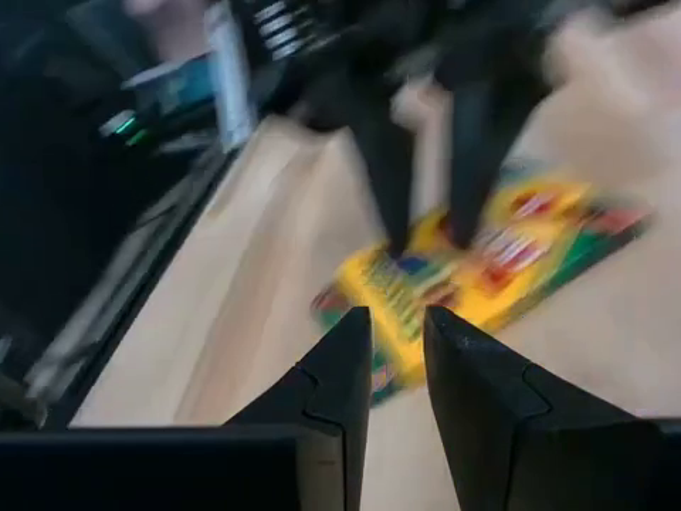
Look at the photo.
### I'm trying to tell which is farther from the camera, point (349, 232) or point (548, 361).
point (349, 232)

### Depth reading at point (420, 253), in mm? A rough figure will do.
189 mm

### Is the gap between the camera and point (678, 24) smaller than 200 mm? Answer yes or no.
no

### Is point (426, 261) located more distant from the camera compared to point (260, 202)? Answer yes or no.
no

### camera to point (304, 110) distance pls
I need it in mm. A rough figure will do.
211 mm

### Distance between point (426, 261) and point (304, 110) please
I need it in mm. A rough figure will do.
90 mm

